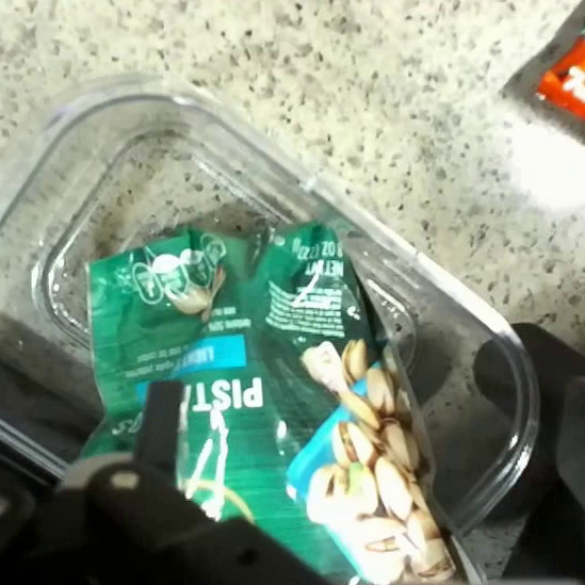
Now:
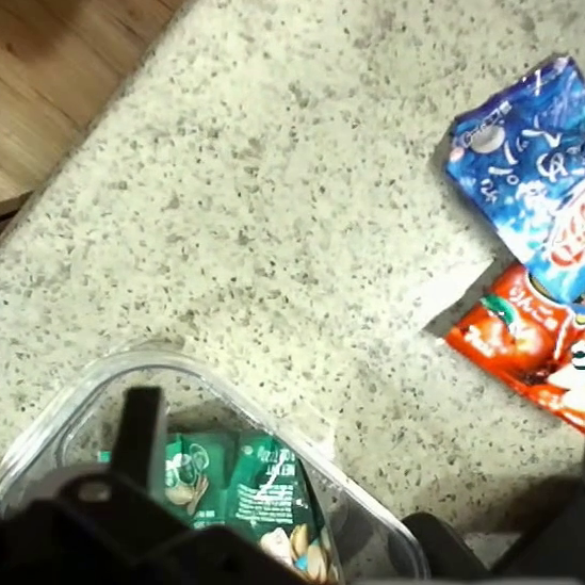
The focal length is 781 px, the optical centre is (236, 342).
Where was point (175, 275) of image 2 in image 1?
[171, 32]
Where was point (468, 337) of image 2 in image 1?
[568, 84]
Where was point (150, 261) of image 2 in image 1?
[138, 15]
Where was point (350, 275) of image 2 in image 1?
[402, 16]
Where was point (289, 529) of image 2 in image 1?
[340, 344]
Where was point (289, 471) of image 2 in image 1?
[335, 271]
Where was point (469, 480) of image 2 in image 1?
[573, 292]
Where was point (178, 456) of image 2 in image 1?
[187, 252]
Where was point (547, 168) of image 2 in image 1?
out of view
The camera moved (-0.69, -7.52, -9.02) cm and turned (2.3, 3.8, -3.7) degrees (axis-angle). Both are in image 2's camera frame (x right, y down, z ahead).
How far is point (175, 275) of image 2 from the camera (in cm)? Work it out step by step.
In image 1: (171, 32)
Lens distortion: small
Without the rotation = (171, 32) rotated by (-2.3, -3.8, 3.7) degrees = (139, 61)
Shift in y = 61 - 275 = -214 px
Pixels from centre = 61 - 342 = -281 px
Depth = (focal length * move down - pixels from centre * move ahead) / shift = (781 * (-7.52) - (-281) * (-9.02)) / (-214) = (-5873.12 - 2534.62) / (-214) = -8407.74 / (-214) = 39.3 cm
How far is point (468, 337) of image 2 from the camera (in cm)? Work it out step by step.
In image 1: (568, 84)
Lens distortion: small
Without the rotation = (568, 84) rotated by (-2.3, -3.8, 3.7) degrees = (519, 144)
Shift in y = 144 - 337 = -193 px
Pixels from centre = 144 - 342 = -198 px
Depth = (focal length * move down - pixels from centre * move ahead) / shift = (781 * (-7.52) - (-198) * (-9.02)) / (-193) = (-5873.12 - 1785.96) / (-193) = -7659.08 / (-193) = 39.7 cm
